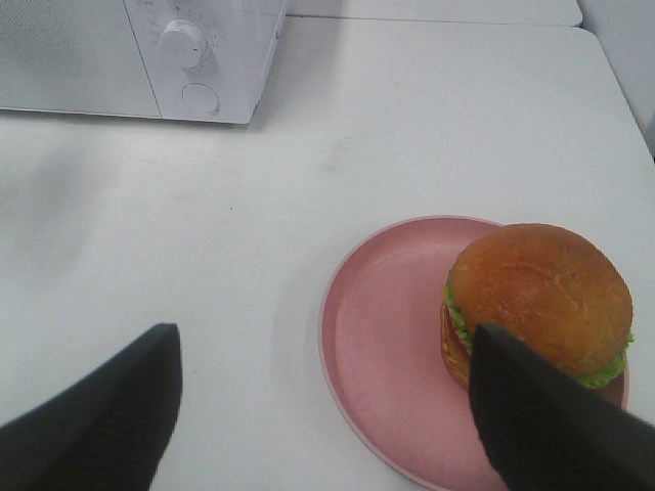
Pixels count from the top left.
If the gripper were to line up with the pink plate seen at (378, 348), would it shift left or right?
Right
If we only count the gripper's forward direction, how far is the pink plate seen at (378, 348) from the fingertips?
0.211 m
